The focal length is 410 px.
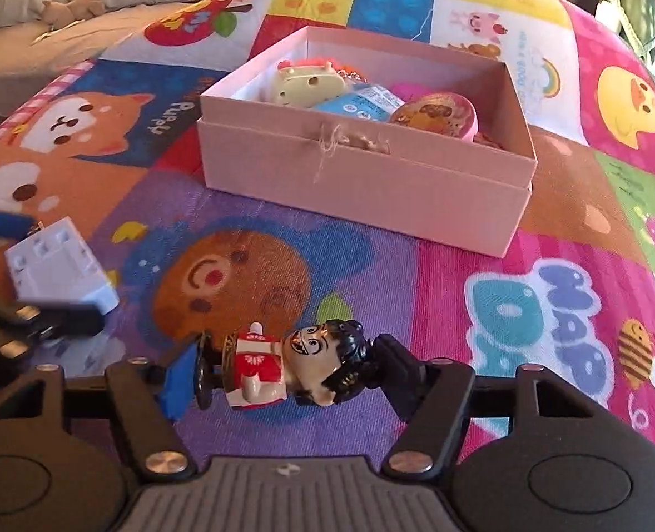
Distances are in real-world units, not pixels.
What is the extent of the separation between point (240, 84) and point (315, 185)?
90 mm

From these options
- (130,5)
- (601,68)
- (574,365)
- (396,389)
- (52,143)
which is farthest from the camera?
(130,5)

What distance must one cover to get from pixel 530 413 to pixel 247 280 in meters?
0.167

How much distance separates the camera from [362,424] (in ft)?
0.532

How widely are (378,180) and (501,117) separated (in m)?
0.160

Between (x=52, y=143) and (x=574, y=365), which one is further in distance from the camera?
(x=52, y=143)

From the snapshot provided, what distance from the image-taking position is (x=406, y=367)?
10.4cm

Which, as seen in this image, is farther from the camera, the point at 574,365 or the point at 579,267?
the point at 579,267

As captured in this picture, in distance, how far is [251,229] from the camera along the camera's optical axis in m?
0.240

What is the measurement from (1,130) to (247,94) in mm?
289

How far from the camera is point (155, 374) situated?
8.7cm

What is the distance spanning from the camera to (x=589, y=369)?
18.1 cm

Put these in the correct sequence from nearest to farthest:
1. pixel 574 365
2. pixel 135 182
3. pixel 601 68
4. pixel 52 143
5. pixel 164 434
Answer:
pixel 164 434 < pixel 574 365 < pixel 135 182 < pixel 52 143 < pixel 601 68

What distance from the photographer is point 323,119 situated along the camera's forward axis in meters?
0.207

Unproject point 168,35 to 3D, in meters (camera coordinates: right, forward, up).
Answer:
(-0.191, 0.419, 0.282)

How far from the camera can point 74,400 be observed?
0.075 m

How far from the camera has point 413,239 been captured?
241 millimetres

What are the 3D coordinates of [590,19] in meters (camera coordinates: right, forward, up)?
(0.402, 0.435, 0.351)

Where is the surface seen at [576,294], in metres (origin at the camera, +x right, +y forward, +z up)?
(0.152, 0.217, -0.019)

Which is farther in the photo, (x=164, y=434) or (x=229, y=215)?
(x=229, y=215)

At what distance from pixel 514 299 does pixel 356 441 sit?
0.119 meters

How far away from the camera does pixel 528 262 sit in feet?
0.766

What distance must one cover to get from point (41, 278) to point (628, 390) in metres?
0.317
